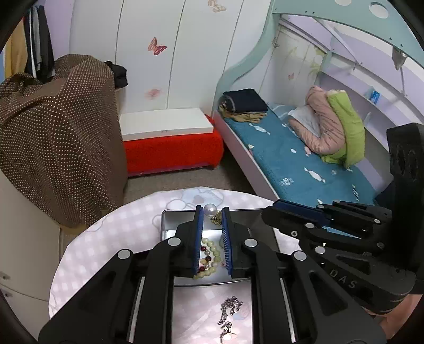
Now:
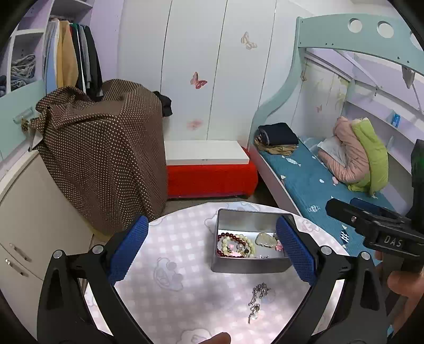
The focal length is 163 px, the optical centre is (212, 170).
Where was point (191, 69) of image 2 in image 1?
[150, 34]
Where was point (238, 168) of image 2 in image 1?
[202, 138]
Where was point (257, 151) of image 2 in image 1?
[222, 118]
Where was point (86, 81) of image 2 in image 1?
[36, 63]
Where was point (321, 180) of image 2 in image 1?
[293, 150]
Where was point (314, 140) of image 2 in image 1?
[285, 107]
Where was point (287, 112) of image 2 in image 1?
[255, 78]
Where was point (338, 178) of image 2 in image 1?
[310, 148]
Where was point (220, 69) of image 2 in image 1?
[181, 33]
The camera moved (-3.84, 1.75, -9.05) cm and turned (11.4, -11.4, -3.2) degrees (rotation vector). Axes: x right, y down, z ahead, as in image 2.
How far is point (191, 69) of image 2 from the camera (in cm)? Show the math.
Match in image 1: (150, 34)
Lens distortion: too large to triangulate
Depth ~ 100.9 cm
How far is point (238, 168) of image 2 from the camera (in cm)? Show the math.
Match in image 1: (202, 138)
Lens distortion: small
Without the rotation = (202, 138) rotated by (-11.4, 11.4, 3.2) degrees = (235, 171)
Disparity in x = 235 - 238 = -3 px, too small to triangulate
Depth ~ 115.5 cm
